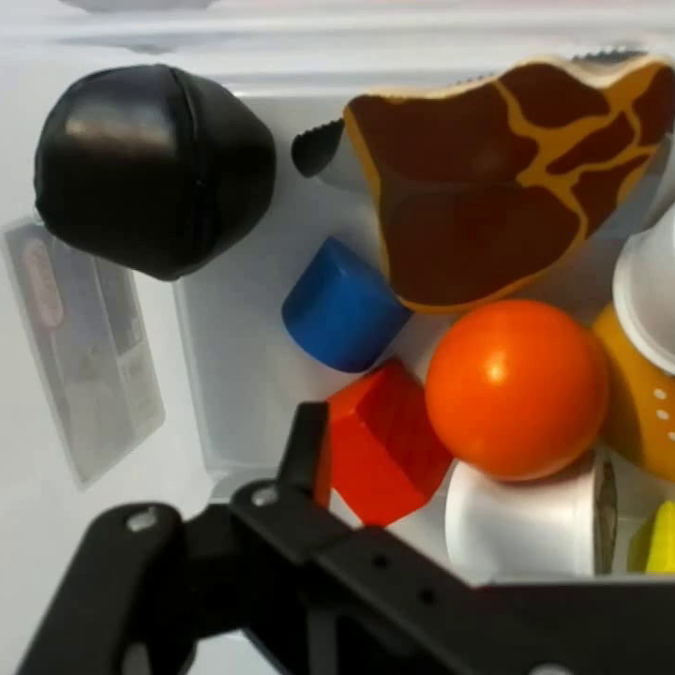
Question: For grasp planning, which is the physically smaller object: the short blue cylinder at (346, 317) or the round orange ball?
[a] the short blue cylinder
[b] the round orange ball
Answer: a

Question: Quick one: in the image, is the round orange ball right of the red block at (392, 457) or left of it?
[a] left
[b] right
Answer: b

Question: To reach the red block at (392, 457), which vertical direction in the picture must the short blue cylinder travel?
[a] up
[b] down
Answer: b

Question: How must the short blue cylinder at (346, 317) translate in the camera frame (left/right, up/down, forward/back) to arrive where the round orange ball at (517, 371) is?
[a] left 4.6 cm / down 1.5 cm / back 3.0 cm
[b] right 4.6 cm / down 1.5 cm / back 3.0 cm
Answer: b

